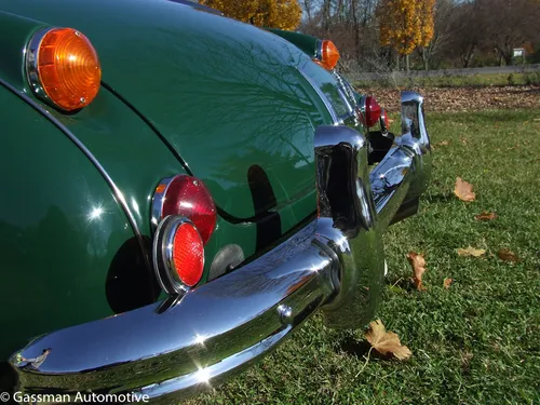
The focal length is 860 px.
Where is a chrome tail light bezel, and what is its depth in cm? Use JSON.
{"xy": [167, 254], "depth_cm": 79.2}
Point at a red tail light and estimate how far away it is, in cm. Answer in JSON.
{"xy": [177, 255], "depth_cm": 80.8}
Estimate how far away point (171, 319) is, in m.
0.760
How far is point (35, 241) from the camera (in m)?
0.786
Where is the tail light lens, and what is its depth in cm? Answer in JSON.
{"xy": [64, 68], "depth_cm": 82.4}
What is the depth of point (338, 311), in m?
0.911
